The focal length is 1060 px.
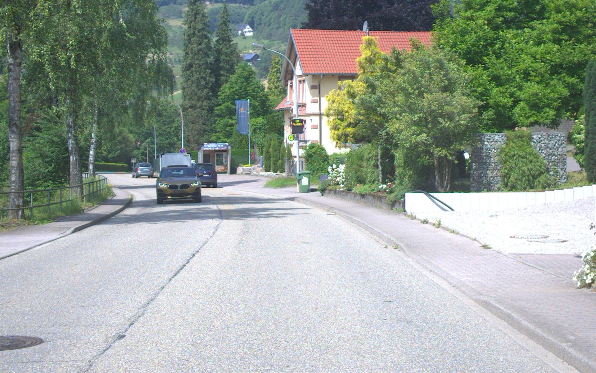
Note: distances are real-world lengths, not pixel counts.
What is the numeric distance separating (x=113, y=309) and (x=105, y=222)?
18.3 m

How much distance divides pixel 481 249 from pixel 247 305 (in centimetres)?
767

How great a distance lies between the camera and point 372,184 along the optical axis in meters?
40.0

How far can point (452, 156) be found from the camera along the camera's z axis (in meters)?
30.6

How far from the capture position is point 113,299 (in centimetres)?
1221

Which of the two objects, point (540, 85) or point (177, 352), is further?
point (540, 85)

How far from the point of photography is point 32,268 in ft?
54.2

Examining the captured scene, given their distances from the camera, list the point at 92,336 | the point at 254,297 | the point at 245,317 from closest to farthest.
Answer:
1. the point at 92,336
2. the point at 245,317
3. the point at 254,297

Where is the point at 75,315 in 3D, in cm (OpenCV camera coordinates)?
(-227, 136, 1095)

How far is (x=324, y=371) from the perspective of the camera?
8033mm

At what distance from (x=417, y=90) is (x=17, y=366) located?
22312mm

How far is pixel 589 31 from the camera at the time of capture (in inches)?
1511

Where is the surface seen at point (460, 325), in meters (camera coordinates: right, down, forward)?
(1.62, 1.40, 10.51)

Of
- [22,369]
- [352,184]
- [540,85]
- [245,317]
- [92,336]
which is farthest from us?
[352,184]

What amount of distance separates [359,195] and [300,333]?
102 ft

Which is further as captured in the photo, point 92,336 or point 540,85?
point 540,85

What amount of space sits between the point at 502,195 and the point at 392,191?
8.12 m

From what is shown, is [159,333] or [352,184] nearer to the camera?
[159,333]

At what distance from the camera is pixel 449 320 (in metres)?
10.8

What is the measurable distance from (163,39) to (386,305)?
28277 mm

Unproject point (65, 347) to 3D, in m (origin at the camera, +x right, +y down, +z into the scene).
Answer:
(-1.95, 1.39, 9.01)

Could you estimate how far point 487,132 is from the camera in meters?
30.6

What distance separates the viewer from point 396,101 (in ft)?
100
